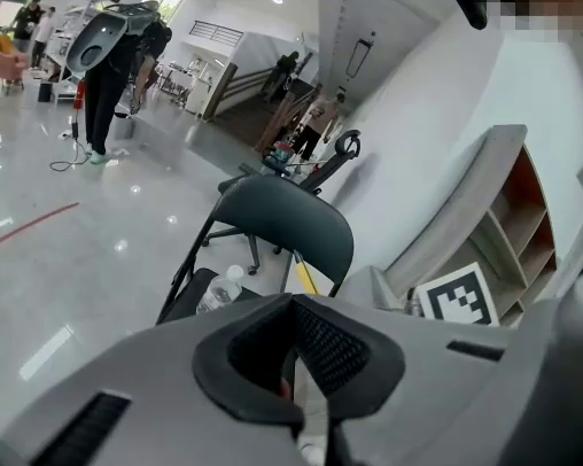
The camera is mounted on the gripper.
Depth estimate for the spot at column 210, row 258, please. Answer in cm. 113.3 cm
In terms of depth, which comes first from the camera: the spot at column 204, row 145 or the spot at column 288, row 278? The spot at column 288, row 278
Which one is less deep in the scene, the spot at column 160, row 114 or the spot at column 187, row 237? The spot at column 187, row 237
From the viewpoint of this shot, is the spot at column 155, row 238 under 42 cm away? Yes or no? No
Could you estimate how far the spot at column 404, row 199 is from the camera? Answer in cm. 53.2 cm
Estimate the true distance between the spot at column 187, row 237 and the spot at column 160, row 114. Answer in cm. 291.7 cm
